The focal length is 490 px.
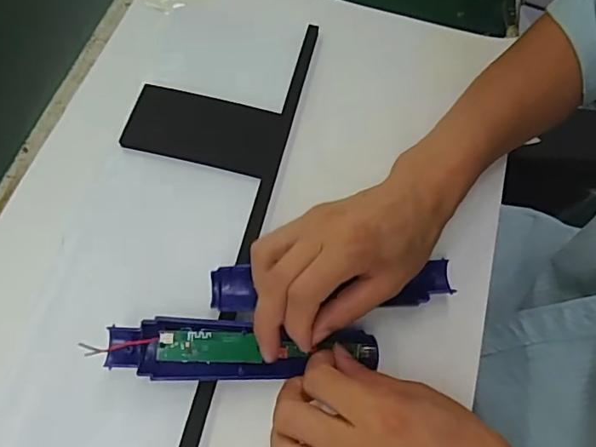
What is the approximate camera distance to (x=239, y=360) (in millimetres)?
332

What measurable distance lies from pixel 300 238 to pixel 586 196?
1.01m

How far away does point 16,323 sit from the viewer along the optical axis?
1.109 ft

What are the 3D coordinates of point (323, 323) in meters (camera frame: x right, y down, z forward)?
(0.016, 0.062, 0.310)

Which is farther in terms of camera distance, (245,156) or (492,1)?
(492,1)

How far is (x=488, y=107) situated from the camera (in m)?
0.37

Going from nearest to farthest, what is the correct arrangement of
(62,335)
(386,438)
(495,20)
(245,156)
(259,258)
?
(386,438)
(259,258)
(62,335)
(245,156)
(495,20)

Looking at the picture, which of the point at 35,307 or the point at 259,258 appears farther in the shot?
the point at 35,307

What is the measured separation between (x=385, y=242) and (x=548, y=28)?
246 millimetres

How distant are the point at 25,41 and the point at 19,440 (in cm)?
58.5

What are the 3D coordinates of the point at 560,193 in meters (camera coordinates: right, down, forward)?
(0.589, -0.069, 1.103)

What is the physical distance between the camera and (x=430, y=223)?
0.32 m

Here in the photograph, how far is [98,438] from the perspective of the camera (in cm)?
33.0

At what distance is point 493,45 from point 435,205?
243 mm

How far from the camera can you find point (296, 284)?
11.44 inches

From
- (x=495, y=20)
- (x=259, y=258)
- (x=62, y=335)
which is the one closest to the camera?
(x=259, y=258)

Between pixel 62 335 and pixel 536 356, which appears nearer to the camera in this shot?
pixel 62 335

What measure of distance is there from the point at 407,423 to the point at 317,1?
395mm

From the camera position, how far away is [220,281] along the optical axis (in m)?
0.35

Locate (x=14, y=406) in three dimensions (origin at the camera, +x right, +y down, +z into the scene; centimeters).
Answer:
(-18.2, 11.7, 32.5)

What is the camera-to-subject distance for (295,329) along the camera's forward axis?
298mm

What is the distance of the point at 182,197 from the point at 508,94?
265 millimetres

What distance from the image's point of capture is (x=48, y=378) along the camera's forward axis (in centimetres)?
33.5
